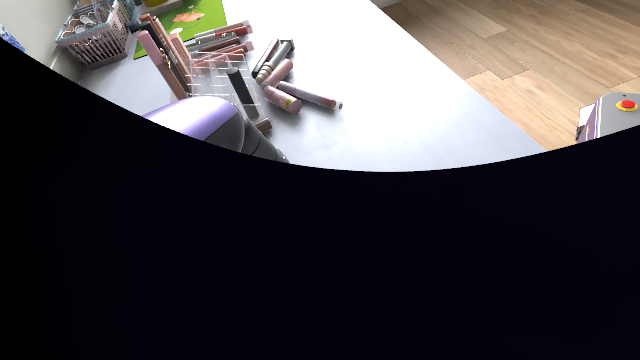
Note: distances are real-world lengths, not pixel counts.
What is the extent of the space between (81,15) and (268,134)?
1.947 ft

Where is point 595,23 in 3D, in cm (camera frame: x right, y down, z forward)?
(136.4, -77.5, 164.2)

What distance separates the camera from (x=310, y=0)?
26.54 inches

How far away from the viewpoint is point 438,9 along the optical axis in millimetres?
2065

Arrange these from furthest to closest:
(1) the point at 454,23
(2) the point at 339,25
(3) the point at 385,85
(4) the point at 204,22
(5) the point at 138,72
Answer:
(1) the point at 454,23 → (4) the point at 204,22 → (5) the point at 138,72 → (2) the point at 339,25 → (3) the point at 385,85

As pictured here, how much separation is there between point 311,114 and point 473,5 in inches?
81.45

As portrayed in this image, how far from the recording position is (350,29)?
560mm

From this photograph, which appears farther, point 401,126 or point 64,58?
point 64,58

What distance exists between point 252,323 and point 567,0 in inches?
96.97

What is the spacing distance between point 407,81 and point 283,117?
17.1 centimetres

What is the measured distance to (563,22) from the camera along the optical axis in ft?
5.591

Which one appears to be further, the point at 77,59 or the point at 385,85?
the point at 77,59

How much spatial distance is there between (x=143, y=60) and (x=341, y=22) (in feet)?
1.317

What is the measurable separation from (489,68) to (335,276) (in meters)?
1.851

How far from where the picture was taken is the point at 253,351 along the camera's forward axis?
36 millimetres

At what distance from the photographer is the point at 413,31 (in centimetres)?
196.4

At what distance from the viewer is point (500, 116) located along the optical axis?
362 millimetres

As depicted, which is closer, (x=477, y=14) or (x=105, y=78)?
(x=105, y=78)

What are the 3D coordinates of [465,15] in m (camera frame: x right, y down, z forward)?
(0.856, -0.968, 1.952)

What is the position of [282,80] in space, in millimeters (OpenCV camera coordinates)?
(-57, -151, 504)

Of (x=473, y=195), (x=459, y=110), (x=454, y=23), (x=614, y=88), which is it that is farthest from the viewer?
(x=454, y=23)

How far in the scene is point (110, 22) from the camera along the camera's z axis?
0.643m

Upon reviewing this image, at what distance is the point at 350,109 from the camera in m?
0.425
